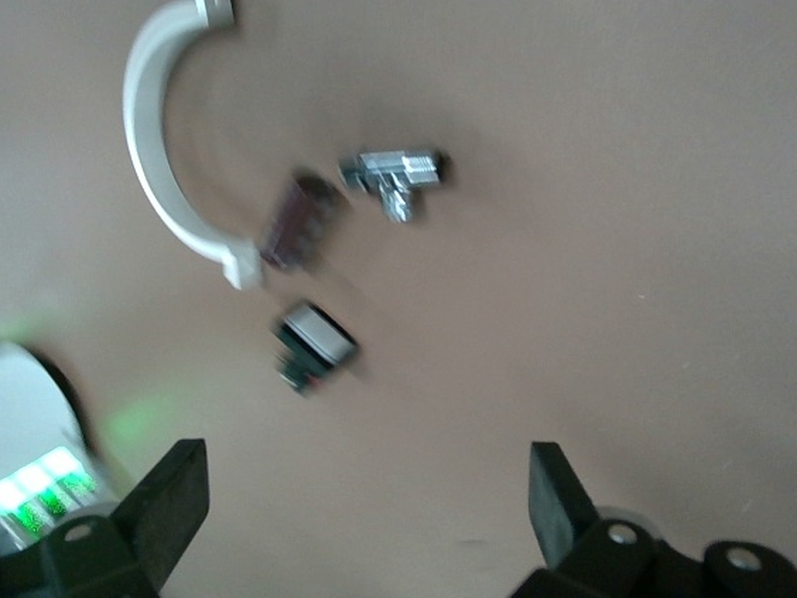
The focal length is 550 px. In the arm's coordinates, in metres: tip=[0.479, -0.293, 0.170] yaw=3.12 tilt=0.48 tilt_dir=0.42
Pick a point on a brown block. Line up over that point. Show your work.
Brown block: at (298, 219)
Spot straight below the gripper: (513, 294)
Gap right in the image: about -0.129 m
Gap up in the image: about 0.039 m
Image right, in the arm's axes = (cos(yaw), sin(yaw)) = (cos(3.12), sin(3.12)) = (-1.000, 0.022)
Image up, in the arm's axes = (-sin(yaw), cos(yaw)) = (-0.022, -1.000)
Move = gap right * image right + gap up * image up = -0.129 * (-1.000, 0.022) + 0.039 * (-0.022, -1.000) = (0.128, -0.042) m
Target = tip + move = (0.479, -0.293) + (0.128, -0.042) = (0.607, -0.335) m
Distance to move = sqrt(0.128^2 + (-0.042)^2) = 0.135 m
Lined up before the move (within 0.02 m)? 0.135 >= 0.02, so no
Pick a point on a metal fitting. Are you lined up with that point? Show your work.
Metal fitting: at (394, 174)
Spot straight below the gripper: (513, 294)
Gap right in the image: about -0.064 m
Gap up in the image: about 0.069 m
Image right, in the arm's axes = (cos(yaw), sin(yaw)) = (cos(3.12), sin(3.12)) = (-1.000, 0.022)
Image up, in the arm's axes = (-sin(yaw), cos(yaw)) = (-0.022, -1.000)
Move = gap right * image right + gap up * image up = -0.064 * (-1.000, 0.022) + 0.069 * (-0.022, -1.000) = (0.062, -0.070) m
Target = tip + move = (0.479, -0.293) + (0.062, -0.070) = (0.541, -0.363) m
Distance to move = sqrt(0.062^2 + (-0.070)^2) = 0.094 m
Lined up (within 0.02 m)? 0.094 >= 0.02, so no
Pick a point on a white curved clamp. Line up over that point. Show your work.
White curved clamp: at (160, 147)
Spot straight below the gripper: (513, 294)
Gap right in the image: about -0.265 m
Gap up in the image: about 0.079 m
Image right, in the arm's axes = (cos(yaw), sin(yaw)) = (cos(3.12), sin(3.12)) = (-1.000, 0.022)
Image up, in the arm's axes = (-sin(yaw), cos(yaw)) = (-0.022, -1.000)
Move = gap right * image right + gap up * image up = -0.265 * (-1.000, 0.022) + 0.079 * (-0.022, -1.000) = (0.263, -0.085) m
Target = tip + move = (0.479, -0.293) + (0.263, -0.085) = (0.742, -0.378) m
Distance to move = sqrt(0.263^2 + (-0.085)^2) = 0.276 m
Lined up before the move (within 0.02 m)? 0.276 >= 0.02, so no
